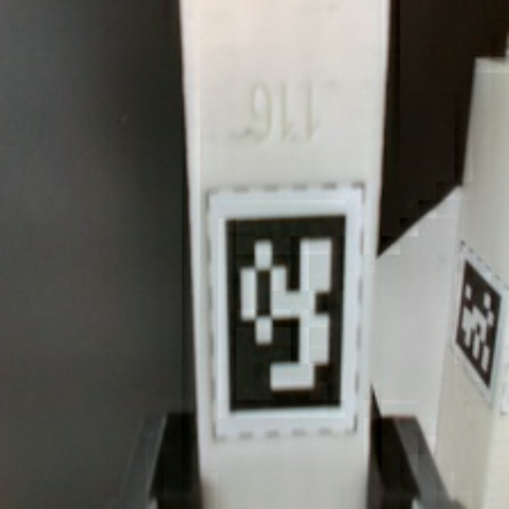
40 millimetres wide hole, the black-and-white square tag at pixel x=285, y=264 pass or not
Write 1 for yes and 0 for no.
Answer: 1
